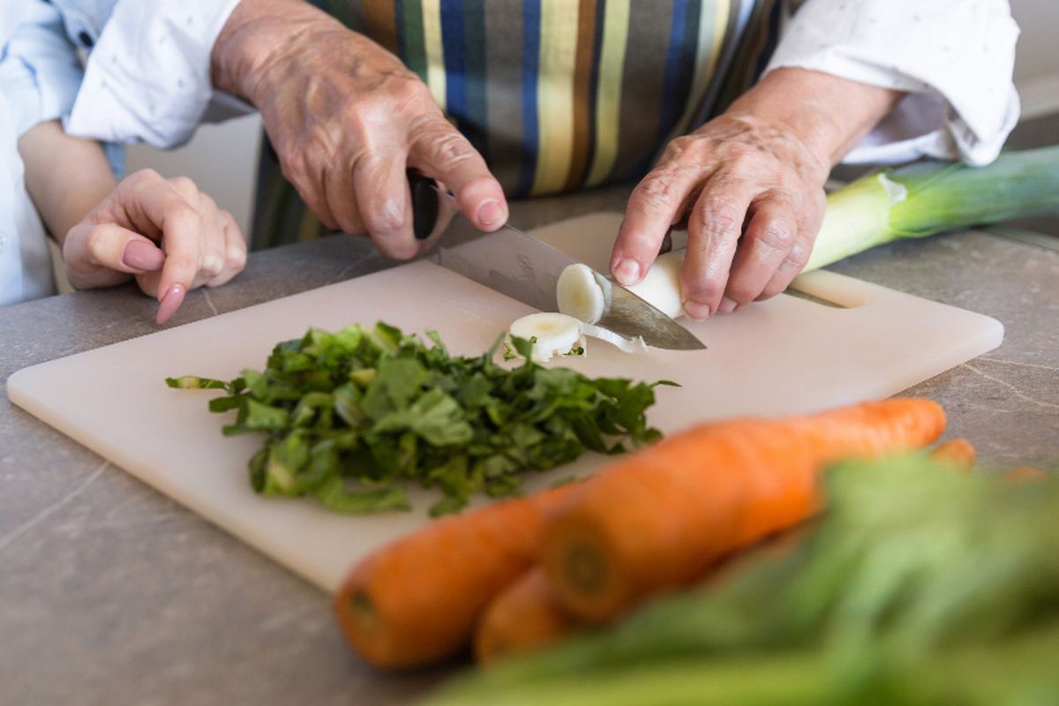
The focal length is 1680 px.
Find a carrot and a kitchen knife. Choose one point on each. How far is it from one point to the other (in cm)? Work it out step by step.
Carrot: pixel (709, 499), depth ≈ 56.9 cm
Kitchen knife: pixel (525, 268), depth ≈ 86.5 cm
Difference across the image ≈ 11.3 cm
Depth difference = 86.5 − 56.9 = 29.6 cm
Straight-line distance = √(difference across the image² + depth difference²) = √(11.3² + 29.6²) = 31.7 cm
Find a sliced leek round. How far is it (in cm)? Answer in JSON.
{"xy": [549, 334], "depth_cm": 80.0}
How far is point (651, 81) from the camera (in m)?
1.03
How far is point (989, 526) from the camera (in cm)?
52.0
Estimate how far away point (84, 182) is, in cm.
96.0
